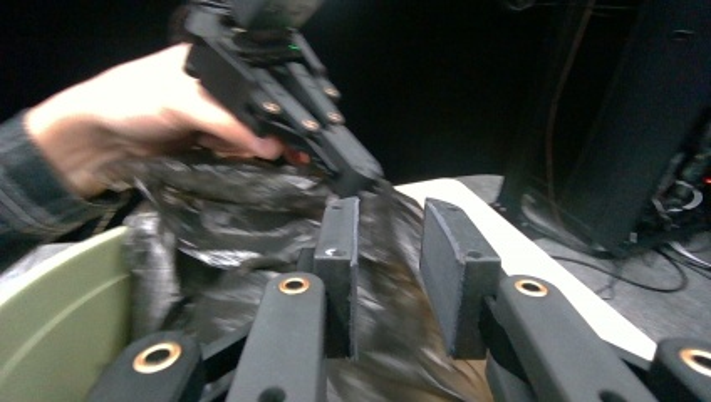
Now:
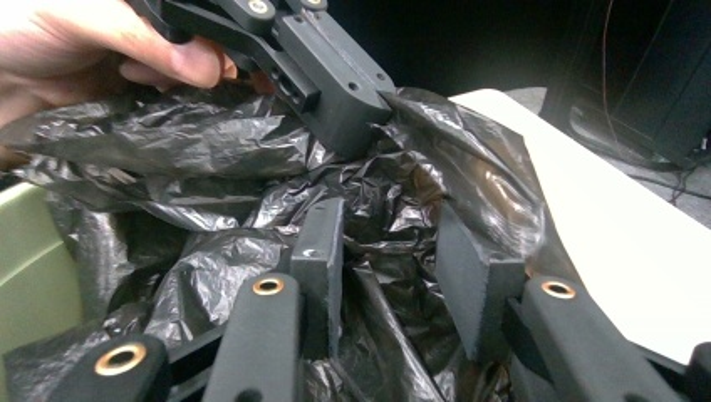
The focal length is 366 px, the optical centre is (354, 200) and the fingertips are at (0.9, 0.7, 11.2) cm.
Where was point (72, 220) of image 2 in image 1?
[139, 259]
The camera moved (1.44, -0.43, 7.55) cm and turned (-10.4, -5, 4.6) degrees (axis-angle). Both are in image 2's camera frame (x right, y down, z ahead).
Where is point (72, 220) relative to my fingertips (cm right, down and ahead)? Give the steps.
Match in image 1: (139, 259)
Lens distortion: small
Corrected for the turn = (139, 259) rotated by (10.4, 5, -4.6) degrees = (185, 206)
Disparity in x = 185 - 72 = 113 px
Pixels from centre = 185 - 354 = -169 px
Depth = (focal length * move right - pixels from centre * move ahead) / disparity = (366 * 1.44 - (-169) * 7.55) / 113 = (527.04 - (-1275.95)) / 113 = 1802.99 / 113 = 16.0 cm
Right of the camera ≈ -12.5 cm
Down from the camera ≈ 0.9 cm
Offset = (right, down, depth) - fingertips = (-12.5, 0.9, 16.0) - (0.9, 0.7, 11.2) = (-13.4, 0.2, 4.8) cm
Between the fingers? no
